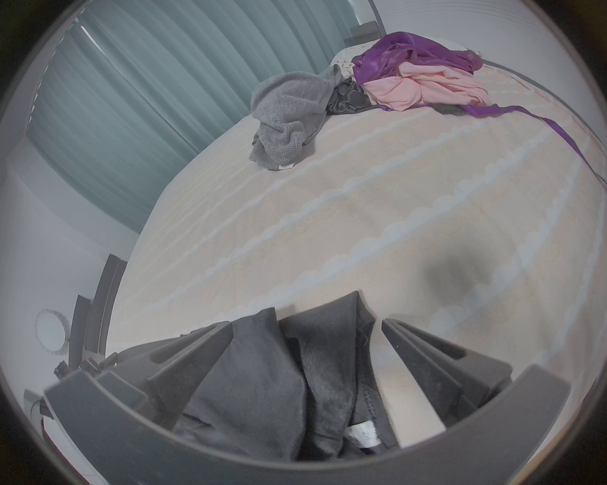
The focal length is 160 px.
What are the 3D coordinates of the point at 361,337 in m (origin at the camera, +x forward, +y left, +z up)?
(0.095, -0.038, -0.062)

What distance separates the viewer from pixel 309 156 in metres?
0.239

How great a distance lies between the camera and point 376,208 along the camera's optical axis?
144mm

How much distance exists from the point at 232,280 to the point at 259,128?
0.840 ft

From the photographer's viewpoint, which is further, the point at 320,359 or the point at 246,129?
the point at 246,129

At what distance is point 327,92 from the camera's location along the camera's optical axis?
0.259 metres

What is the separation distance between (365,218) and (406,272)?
61 mm

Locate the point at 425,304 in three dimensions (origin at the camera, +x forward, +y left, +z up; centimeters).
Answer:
(9.2, -8.3, -4.2)

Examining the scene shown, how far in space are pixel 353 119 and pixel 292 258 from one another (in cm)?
27.1

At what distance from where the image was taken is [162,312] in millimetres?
232

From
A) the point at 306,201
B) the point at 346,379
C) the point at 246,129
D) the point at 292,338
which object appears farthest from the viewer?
the point at 246,129

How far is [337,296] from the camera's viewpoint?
0.124 metres

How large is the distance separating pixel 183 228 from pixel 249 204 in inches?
9.42

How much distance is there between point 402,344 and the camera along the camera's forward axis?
0.220 ft

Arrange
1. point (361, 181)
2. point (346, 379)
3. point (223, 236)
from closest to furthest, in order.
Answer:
point (346, 379)
point (361, 181)
point (223, 236)

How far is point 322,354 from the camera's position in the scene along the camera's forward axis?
0.313ft

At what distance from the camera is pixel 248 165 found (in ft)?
1.080

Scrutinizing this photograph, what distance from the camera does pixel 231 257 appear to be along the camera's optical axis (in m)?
0.203

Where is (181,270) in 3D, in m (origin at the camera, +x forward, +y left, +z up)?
(0.257, 0.223, -0.050)

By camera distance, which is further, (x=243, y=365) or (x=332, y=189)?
(x=332, y=189)

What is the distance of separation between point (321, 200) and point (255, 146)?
20.2 centimetres

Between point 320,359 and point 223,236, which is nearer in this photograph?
point 320,359

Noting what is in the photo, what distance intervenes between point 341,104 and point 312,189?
23.4 centimetres
